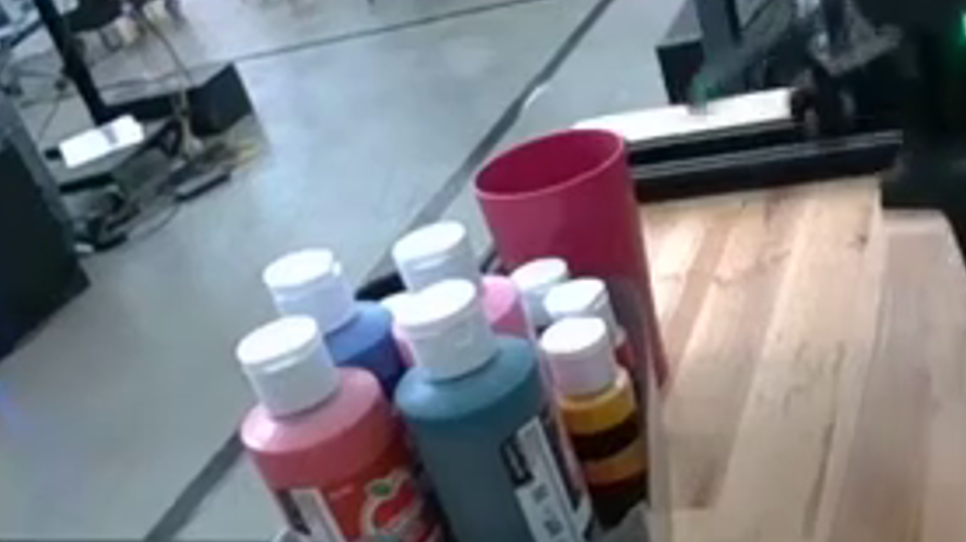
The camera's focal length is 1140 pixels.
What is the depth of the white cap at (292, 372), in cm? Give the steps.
Physical size: about 3.2 cm
Opposite edges: (268, 323), (310, 407)
Apparent size = sqrt((310 - 268)^2 + (407 - 323)^2) = 94 px
Depth = focal length * physical size / apparent size = 1140 * 3.2 / 94 = 38.8 cm
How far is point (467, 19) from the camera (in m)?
5.111
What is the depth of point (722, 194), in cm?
78.4
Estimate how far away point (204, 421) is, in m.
2.639
